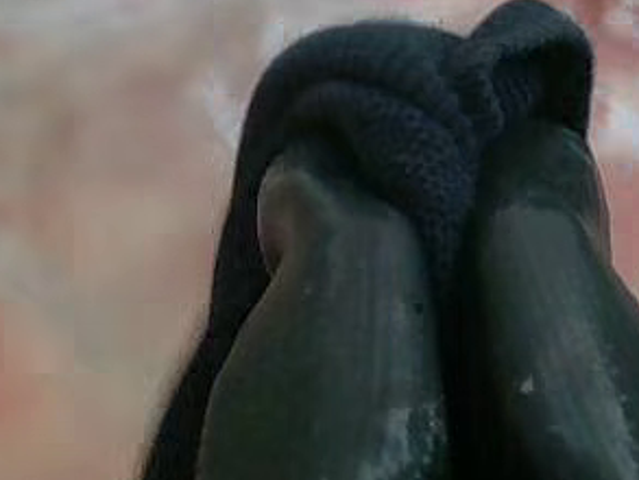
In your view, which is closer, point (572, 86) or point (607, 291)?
point (607, 291)

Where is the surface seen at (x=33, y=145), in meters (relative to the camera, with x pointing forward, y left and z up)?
(0.358, 0.116, 0.039)

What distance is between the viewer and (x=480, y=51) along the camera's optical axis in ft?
0.297

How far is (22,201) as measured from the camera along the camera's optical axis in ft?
1.064

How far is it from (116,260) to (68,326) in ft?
0.098

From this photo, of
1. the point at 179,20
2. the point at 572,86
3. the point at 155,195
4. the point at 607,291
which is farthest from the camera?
the point at 179,20

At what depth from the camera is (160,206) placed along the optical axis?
30.9 centimetres

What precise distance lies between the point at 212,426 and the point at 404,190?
2.7 centimetres

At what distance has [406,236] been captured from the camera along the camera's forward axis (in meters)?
0.075

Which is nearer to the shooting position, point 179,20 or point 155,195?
point 155,195

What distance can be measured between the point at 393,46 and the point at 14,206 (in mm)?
262

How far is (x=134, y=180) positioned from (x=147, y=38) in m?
0.132

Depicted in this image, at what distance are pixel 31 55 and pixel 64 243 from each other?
0.557 feet

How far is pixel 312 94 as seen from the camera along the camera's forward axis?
0.297 ft

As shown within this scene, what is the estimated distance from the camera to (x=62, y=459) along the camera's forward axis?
0.229 metres

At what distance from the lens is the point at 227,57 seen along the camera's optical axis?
401mm

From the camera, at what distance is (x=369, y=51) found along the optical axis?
0.089 meters

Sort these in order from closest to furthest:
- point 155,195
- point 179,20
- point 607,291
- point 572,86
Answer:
point 607,291
point 572,86
point 155,195
point 179,20

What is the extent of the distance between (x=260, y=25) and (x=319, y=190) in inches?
14.33

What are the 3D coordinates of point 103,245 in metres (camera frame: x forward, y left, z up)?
(0.296, 0.072, -0.001)

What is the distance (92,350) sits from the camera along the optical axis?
0.258 meters

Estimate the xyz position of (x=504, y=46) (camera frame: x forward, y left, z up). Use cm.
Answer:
(9.5, -2.1, 2.1)

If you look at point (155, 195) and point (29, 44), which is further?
point (29, 44)
